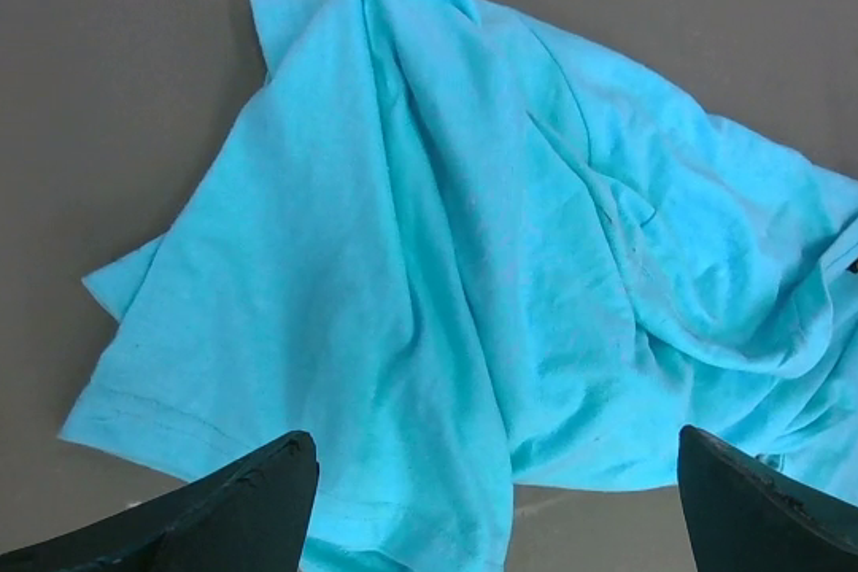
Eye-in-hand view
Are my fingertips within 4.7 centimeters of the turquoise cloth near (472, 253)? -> No.
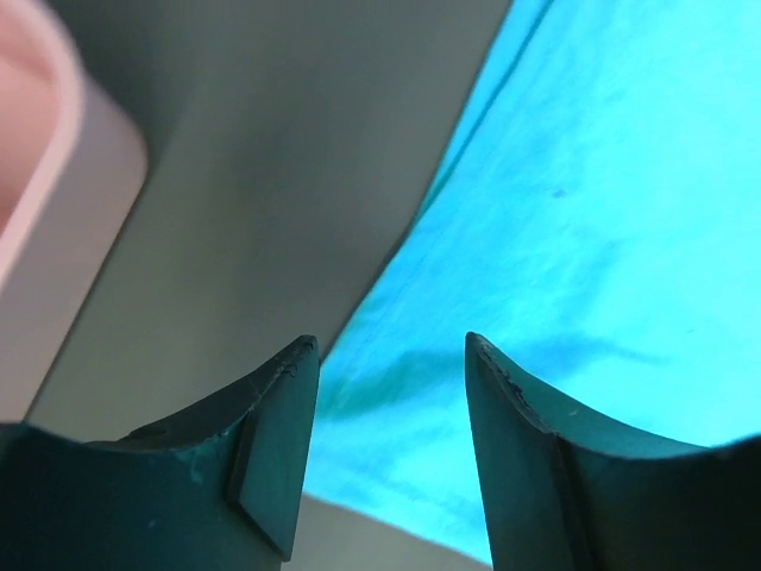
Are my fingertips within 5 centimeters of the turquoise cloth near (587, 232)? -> No.
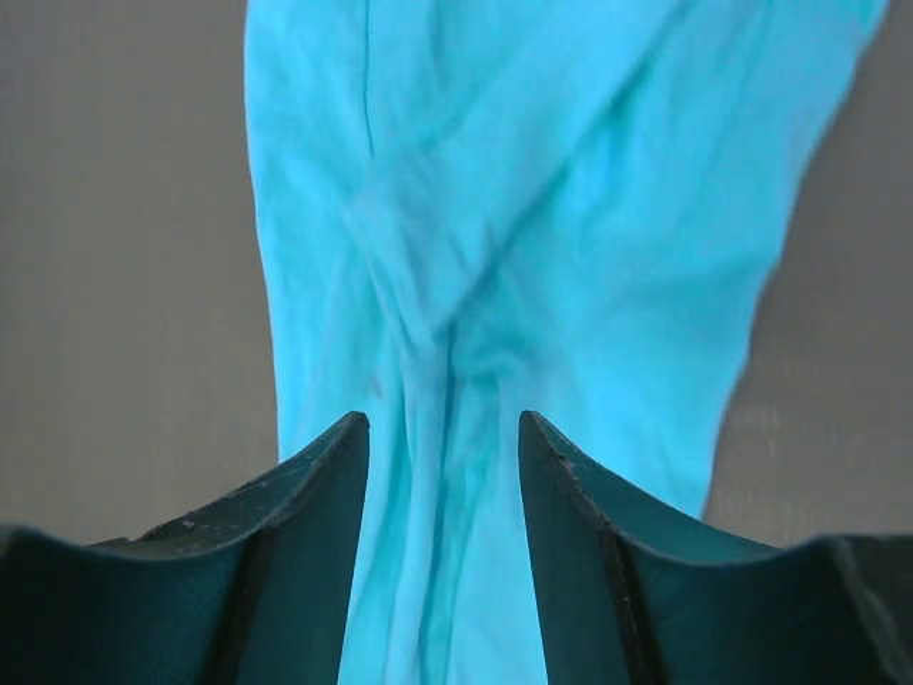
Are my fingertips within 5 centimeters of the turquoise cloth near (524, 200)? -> No.
